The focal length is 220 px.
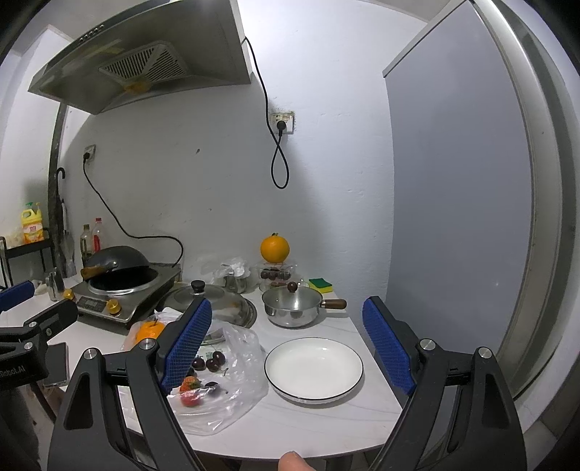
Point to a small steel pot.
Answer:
(294, 306)

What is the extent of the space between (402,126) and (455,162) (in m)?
0.249

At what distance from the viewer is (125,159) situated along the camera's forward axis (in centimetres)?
78.1

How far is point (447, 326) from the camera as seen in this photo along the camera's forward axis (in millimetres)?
376

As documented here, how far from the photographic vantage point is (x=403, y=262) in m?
0.589

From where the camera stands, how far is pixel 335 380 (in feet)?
1.137

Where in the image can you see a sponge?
(321, 284)

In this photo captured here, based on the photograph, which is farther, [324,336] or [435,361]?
[324,336]

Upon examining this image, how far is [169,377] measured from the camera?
0.061 meters

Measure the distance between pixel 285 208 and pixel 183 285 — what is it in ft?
1.699

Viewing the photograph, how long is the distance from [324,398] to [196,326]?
0.296m

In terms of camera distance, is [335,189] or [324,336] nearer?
[324,336]

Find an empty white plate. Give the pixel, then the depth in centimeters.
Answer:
(314,368), 38.7 centimeters

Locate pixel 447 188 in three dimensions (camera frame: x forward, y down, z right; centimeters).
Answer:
(39.0, -10.6, 35.1)

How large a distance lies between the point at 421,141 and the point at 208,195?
749mm

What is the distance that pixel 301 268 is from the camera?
2.875ft

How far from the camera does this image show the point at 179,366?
0.070 metres

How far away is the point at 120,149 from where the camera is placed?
77.2 centimetres

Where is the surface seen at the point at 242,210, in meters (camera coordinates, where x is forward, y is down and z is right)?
(0.836, -0.103, -0.169)
